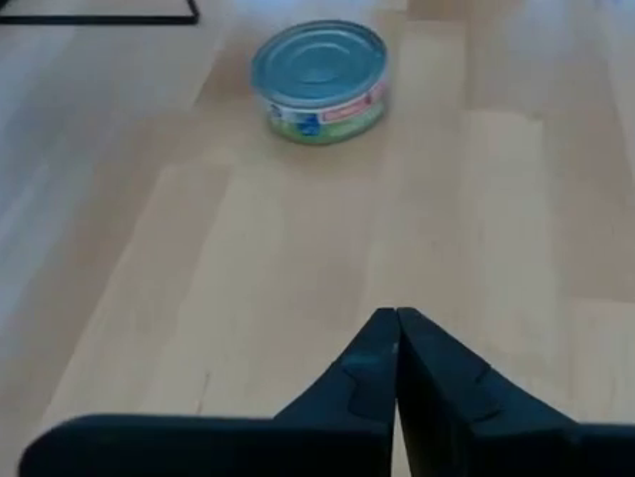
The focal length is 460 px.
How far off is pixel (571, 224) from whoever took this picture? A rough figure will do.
Approximately 22 centimeters.
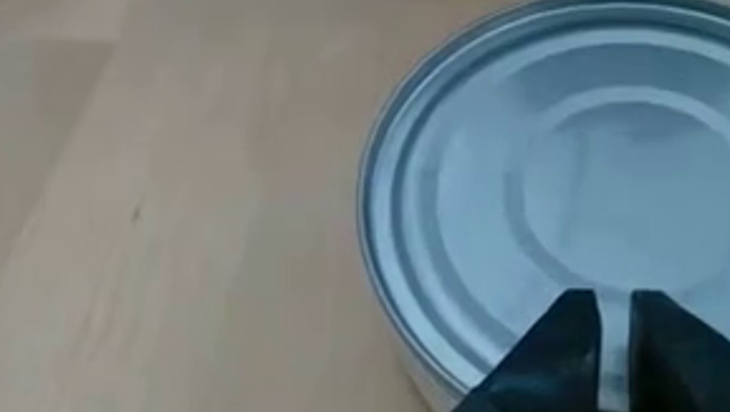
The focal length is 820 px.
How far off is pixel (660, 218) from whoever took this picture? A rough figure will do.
Approximately 13 centimeters.
